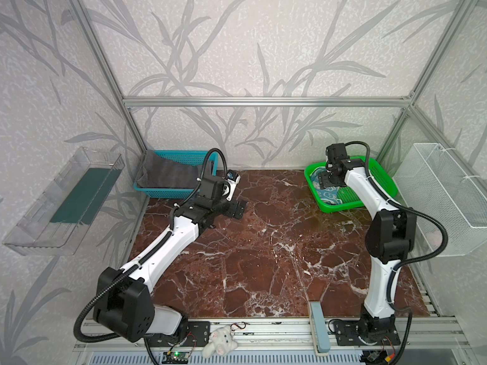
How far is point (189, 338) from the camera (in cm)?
73.5
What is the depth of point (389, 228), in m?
0.546
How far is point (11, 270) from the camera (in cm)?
54.6
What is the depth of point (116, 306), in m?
0.439
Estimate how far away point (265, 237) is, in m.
0.988
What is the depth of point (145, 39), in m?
0.804
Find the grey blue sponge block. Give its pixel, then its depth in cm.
(322, 337), 69.6 cm
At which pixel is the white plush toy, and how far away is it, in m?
(220, 343), 0.703 m
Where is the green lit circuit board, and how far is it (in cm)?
(176, 355), 72.1 cm
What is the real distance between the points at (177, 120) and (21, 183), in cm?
61.3
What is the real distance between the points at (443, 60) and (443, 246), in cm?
72.1
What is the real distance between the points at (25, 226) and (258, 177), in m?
0.875
